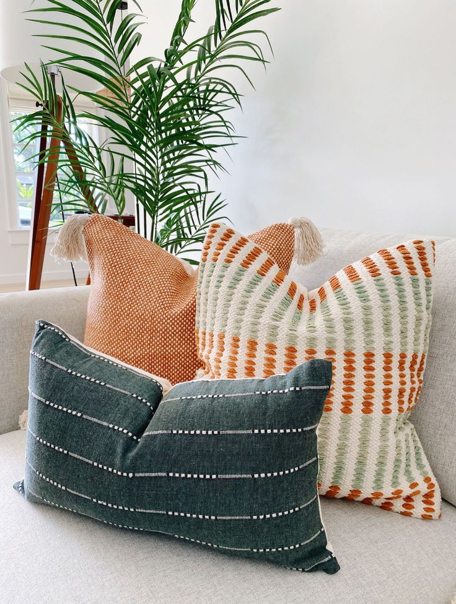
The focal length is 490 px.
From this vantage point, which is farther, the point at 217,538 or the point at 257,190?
the point at 257,190

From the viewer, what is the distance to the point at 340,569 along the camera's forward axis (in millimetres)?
625

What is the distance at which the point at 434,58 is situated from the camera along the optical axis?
1.09 meters

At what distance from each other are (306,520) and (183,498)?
0.15 meters

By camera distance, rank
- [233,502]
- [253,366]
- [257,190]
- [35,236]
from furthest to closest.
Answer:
[35,236], [257,190], [253,366], [233,502]

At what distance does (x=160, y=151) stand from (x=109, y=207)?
3.40 m

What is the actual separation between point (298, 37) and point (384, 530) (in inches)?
51.7

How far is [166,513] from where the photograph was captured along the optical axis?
603 millimetres

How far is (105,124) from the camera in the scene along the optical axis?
1427 mm

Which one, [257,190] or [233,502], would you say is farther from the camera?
[257,190]

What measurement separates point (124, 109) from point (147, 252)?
685 mm

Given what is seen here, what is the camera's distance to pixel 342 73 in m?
1.31

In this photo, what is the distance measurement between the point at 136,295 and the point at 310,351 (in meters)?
0.35

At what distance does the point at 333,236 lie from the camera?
3.52 ft

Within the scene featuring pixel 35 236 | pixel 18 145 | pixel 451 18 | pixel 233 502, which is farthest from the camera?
pixel 18 145

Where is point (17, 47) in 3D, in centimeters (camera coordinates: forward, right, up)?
(163, -70, 85)

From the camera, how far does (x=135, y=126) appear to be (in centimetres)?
142

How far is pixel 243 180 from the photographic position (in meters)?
1.75

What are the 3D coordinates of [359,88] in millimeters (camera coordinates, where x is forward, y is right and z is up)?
(1272, 342, 558)

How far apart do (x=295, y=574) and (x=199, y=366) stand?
38 cm

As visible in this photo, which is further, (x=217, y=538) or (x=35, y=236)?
(x=35, y=236)

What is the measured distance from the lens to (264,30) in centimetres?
155

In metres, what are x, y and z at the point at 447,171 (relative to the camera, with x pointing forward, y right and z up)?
(1.10, 0.50, 0.30)
